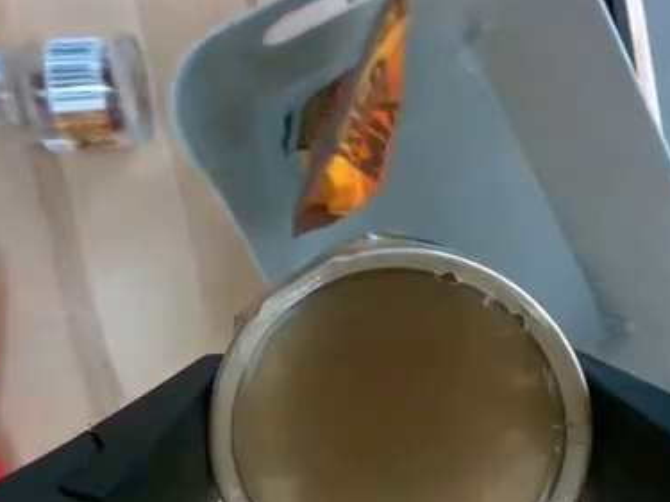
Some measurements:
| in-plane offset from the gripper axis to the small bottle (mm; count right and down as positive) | (-110, -49) |
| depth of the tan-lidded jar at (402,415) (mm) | 89 |
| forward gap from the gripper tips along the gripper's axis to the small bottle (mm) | 116 |
